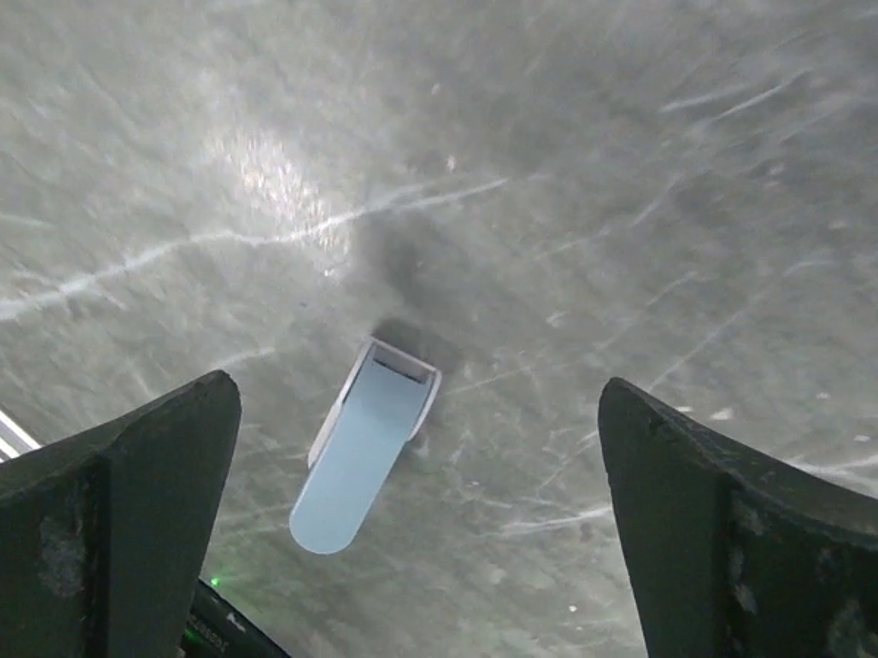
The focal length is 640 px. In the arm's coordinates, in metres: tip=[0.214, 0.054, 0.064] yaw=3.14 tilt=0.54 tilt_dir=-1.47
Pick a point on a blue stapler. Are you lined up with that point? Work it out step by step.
Blue stapler: pixel (376, 416)
Spot straight below the gripper: (436, 293)
Gap right in the picture ≈ -0.016 m
Gap up in the picture ≈ -0.030 m
Picture right, in the arm's axes = (cos(yaw), sin(yaw)) = (cos(3.14), sin(3.14)) = (-1.000, 0.002)
Picture up, in the arm's axes = (-sin(yaw), cos(yaw)) = (-0.002, -1.000)
Move = gap right × picture right + gap up × picture up = -0.016 × (-1.000, 0.002) + (-0.030) × (-0.002, -1.000) = (0.016, 0.030) m
Target = tip + move = (0.214, 0.054) + (0.016, 0.030) = (0.230, 0.084) m
Length of the move = √(0.016² + 0.030²) = 0.034 m
Lined up (within 0.02 m)? 0.034 ≥ 0.02, so no
